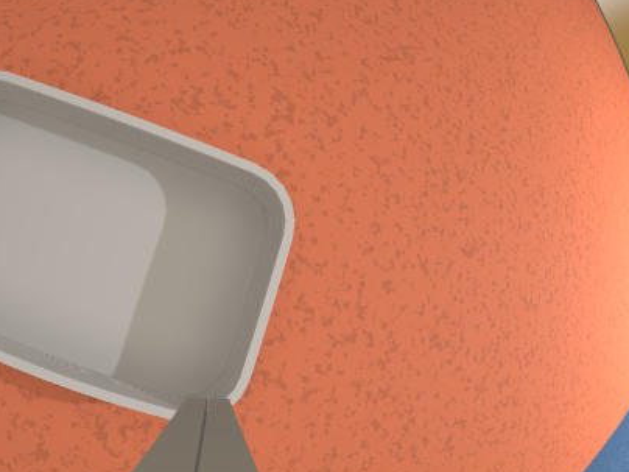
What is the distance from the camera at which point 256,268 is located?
277 mm

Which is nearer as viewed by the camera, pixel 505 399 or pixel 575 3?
pixel 505 399

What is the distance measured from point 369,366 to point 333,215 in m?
0.125

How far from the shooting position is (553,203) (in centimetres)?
46.5

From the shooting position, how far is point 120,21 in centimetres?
25.4

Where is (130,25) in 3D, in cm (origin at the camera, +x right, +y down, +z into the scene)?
(-13.7, -16.4, 25.7)

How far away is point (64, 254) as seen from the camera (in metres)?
0.221

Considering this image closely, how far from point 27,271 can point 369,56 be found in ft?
1.108

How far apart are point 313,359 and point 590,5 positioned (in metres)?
1.046

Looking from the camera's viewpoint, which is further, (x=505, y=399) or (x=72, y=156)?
(x=505, y=399)

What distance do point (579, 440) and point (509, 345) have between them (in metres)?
0.287

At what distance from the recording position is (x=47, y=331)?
0.691 ft

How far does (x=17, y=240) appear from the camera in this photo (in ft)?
0.681

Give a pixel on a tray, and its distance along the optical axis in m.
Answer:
(87,245), 0.229 m

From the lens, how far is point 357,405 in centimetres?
30.7

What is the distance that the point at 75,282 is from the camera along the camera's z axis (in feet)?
0.731

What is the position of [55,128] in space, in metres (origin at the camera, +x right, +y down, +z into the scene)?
(-0.173, -0.073, 0.225)
